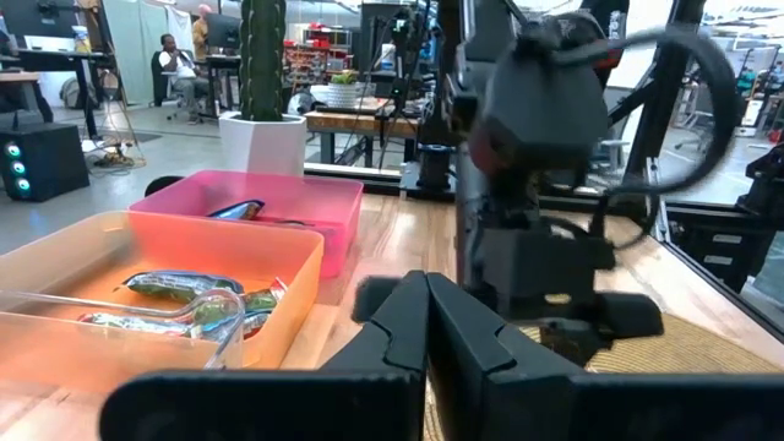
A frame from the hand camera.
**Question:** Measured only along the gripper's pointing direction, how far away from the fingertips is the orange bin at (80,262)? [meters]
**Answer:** Moving straight along its axis, the tool tip reaches the level of the orange bin at (80,262) after 0.271 m.

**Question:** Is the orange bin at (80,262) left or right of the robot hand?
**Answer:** To bring the tool in line with the orange bin at (80,262), nudge it left.

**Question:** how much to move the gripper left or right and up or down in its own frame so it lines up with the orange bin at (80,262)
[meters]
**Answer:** In the tool frame, pointing the fingers straight at the orange bin at (80,262) calls for a shift of 0.338 m to the left and 0.121 m down.

